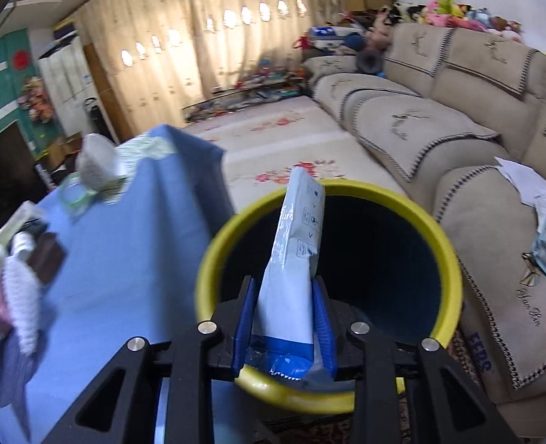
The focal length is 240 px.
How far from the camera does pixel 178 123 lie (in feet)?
8.17

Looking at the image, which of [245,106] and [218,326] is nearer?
[218,326]

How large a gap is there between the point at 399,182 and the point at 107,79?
10.088 feet

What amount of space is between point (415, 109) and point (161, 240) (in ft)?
3.62

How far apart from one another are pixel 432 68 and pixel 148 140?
1.61 m

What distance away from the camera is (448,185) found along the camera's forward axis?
57.5 centimetres

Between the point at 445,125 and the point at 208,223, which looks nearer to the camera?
the point at 208,223

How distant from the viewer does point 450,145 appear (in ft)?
2.02

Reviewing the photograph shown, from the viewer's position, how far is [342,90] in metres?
1.28

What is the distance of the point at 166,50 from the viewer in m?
1.91

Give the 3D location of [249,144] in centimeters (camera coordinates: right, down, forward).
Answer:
(-15.7, -51.3, 149.8)

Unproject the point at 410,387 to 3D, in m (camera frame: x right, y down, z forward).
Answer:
(0.043, 0.052, 0.051)

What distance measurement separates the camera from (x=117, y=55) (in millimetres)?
1724

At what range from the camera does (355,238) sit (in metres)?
0.28

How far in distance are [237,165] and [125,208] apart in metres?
1.12

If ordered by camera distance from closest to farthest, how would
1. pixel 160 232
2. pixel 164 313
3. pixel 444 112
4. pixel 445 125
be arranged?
pixel 164 313 → pixel 160 232 → pixel 445 125 → pixel 444 112

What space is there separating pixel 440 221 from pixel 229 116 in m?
2.01

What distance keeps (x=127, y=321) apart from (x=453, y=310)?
0.798 feet

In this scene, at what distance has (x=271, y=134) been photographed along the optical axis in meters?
1.54

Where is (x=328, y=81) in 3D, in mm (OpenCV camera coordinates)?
(392, -1022, 1465)

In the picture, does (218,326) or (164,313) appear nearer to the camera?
(218,326)

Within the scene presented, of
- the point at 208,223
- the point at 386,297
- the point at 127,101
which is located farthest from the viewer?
the point at 127,101

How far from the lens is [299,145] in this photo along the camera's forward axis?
1.35 m
